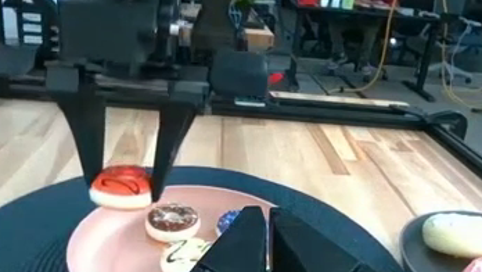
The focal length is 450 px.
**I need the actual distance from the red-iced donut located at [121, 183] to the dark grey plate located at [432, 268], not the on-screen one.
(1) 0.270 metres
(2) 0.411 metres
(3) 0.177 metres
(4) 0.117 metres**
1

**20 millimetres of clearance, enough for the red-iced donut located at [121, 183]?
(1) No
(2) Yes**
1

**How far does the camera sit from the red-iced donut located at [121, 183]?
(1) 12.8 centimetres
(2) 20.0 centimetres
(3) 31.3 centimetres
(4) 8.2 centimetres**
3

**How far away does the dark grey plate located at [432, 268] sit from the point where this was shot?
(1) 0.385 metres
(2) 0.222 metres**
1

